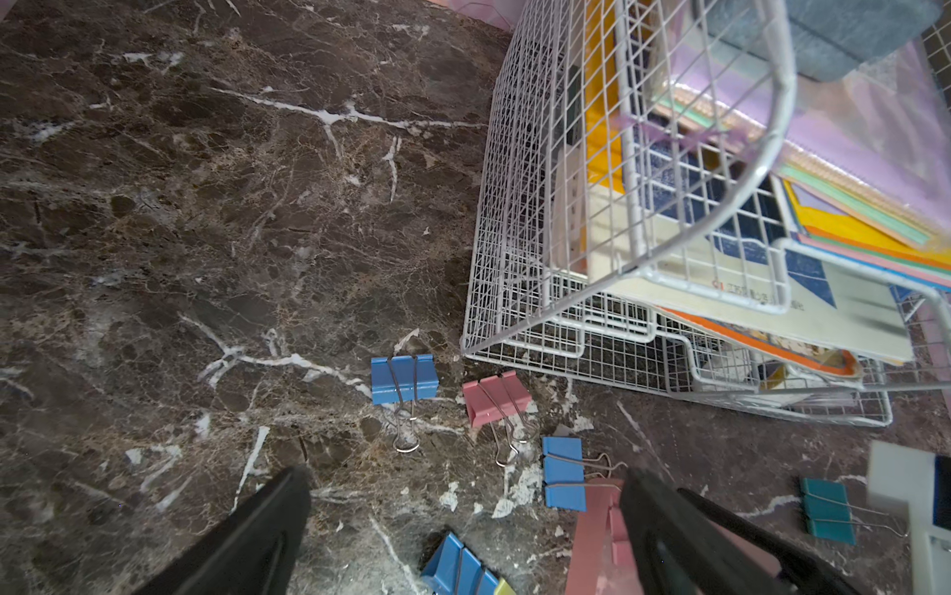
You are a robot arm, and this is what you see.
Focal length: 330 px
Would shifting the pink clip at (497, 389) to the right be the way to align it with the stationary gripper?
no

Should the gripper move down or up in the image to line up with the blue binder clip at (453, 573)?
down

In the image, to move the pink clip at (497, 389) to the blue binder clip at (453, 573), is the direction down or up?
down

